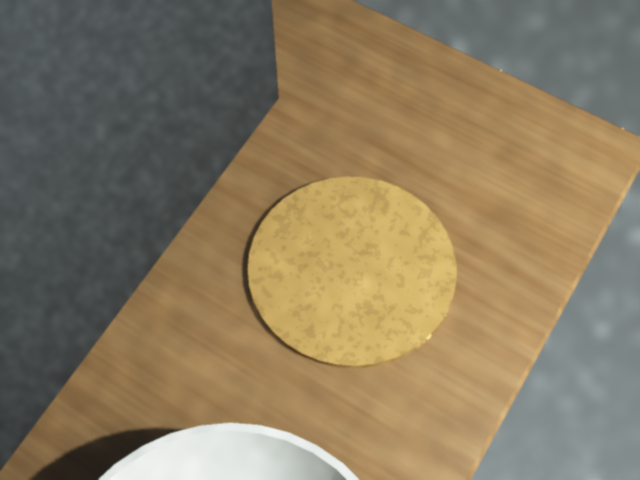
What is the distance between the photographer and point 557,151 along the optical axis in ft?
1.42

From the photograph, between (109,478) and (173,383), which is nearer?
(109,478)

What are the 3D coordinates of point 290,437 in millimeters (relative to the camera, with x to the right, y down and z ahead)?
(-11, 76, 325)

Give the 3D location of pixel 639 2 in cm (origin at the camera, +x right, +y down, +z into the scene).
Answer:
(55.4, -41.2, 146.6)

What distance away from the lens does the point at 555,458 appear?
110.7 centimetres

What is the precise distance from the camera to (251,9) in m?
0.37

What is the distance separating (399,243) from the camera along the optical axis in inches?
15.92

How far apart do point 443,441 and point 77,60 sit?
21.6 cm

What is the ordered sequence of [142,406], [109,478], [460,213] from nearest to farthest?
[109,478] < [142,406] < [460,213]

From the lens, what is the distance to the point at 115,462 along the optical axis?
361 millimetres

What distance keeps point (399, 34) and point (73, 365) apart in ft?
0.81

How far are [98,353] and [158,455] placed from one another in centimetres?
7.6

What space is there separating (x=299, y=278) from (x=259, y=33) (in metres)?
0.12

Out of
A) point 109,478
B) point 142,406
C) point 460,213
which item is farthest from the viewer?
point 460,213

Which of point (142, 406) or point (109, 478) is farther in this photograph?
point (142, 406)

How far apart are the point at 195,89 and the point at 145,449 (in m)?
0.15

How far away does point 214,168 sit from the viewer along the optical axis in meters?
0.41

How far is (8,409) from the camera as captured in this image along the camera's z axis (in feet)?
1.12

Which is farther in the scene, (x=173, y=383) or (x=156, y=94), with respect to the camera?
(x=173, y=383)

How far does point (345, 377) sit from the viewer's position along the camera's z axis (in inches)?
14.89

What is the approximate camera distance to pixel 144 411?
0.37 meters

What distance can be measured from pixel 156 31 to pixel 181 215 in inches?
4.61

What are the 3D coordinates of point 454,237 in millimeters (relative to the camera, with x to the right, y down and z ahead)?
(65, -1, 410)
